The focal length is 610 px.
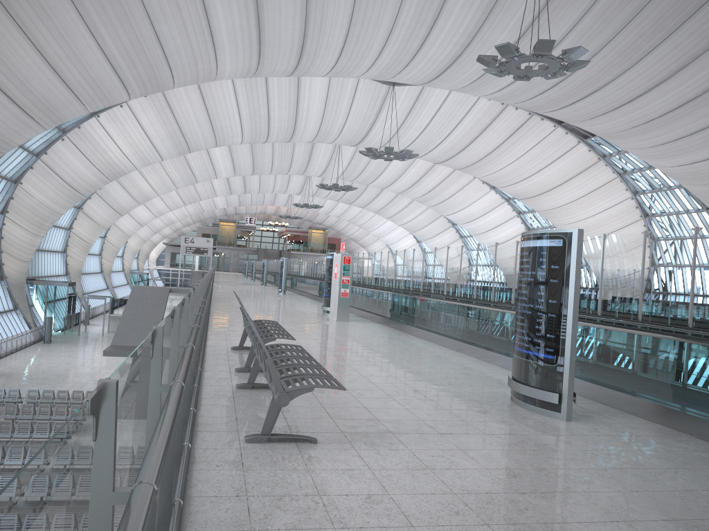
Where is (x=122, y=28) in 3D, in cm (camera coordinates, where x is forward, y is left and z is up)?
(2389, 901, 925)

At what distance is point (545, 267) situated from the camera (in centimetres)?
626

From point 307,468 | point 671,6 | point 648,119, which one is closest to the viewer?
point 307,468

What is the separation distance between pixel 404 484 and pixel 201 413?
220cm

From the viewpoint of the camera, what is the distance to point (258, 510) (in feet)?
10.7

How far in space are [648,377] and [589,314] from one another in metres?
3.22

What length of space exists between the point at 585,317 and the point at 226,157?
5457 cm

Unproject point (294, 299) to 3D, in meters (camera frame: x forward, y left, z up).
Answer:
(27.22, 2.66, -1.49)

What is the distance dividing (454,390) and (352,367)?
5.74ft

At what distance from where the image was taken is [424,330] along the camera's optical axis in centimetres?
1314

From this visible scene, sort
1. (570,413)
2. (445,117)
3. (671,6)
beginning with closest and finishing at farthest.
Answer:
1. (570,413)
2. (671,6)
3. (445,117)

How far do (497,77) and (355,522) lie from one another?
31.3 m

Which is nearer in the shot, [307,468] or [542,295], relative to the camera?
[307,468]

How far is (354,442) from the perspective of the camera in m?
4.69

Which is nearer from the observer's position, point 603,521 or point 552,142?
point 603,521

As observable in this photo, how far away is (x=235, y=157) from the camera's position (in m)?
60.9

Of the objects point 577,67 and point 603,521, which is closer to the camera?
point 603,521

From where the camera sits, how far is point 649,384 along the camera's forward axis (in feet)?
21.2

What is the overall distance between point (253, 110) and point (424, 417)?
130 feet

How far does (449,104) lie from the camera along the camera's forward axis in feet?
143

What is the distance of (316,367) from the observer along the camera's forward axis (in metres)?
5.30

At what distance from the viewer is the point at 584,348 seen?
762 centimetres

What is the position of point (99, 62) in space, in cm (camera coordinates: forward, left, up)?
(2504, 1041, 829)
